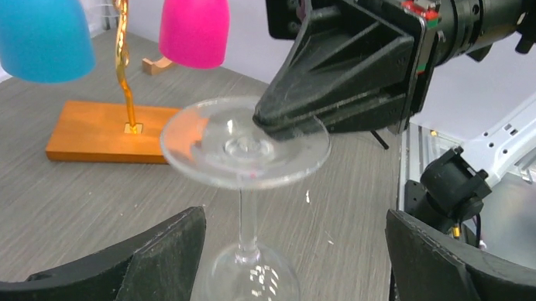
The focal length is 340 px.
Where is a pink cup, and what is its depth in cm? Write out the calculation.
Position in the image: (194, 30)
Endpoints: (161, 23), (227, 30)
Size in the image = √((227 - 161)² + (30 - 23)²) = 66 px
Real size ≈ 8.2 cm
Distance from the camera = focal length · real size / size in the image = 340 · 8.2 / 66 = 42.2 cm
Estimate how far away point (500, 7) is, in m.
0.209
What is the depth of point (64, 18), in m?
0.305
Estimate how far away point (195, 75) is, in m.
0.714
